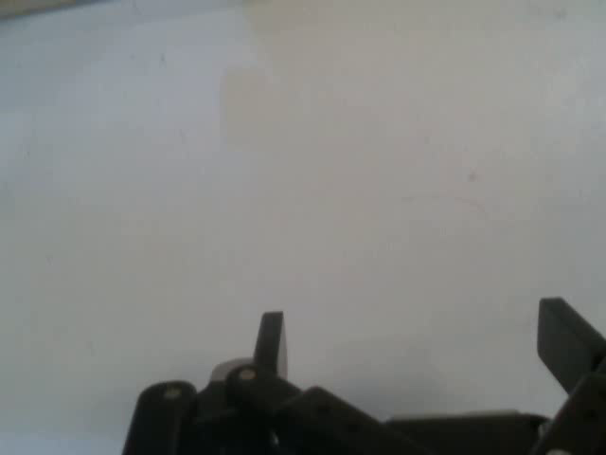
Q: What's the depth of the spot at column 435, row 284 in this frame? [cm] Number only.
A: 33.8
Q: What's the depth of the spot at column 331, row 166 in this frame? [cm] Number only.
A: 35.0
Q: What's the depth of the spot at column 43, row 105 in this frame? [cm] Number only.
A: 38.8
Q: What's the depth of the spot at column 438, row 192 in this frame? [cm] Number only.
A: 33.8
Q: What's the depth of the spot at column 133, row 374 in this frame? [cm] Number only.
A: 37.5
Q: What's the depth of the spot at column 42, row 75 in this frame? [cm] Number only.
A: 39.0
